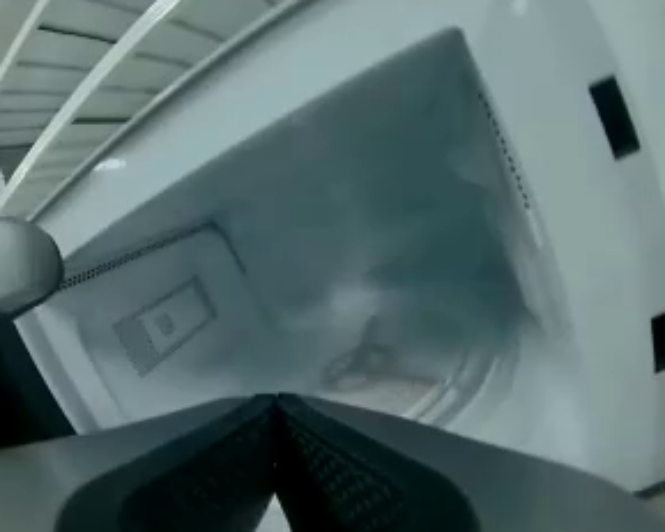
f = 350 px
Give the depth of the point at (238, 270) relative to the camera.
0.41 m.
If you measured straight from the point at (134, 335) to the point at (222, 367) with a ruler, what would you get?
0.11 m.
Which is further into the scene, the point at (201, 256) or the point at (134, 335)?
The point at (201, 256).
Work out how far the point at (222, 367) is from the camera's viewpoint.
0.35 m.
